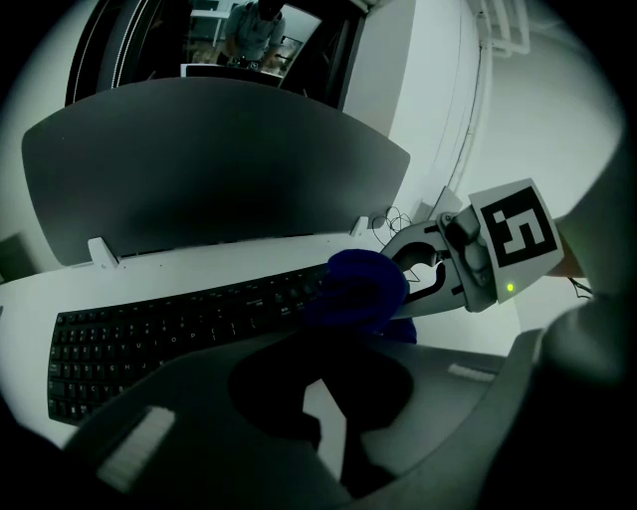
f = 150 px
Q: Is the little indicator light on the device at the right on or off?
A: The little light is on, glowing green.
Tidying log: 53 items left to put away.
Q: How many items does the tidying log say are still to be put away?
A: The log says 53 items are left to put away.
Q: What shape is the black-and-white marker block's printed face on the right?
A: Roughly square
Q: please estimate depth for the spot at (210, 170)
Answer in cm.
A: 17
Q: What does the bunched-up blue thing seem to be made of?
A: Soft fabric
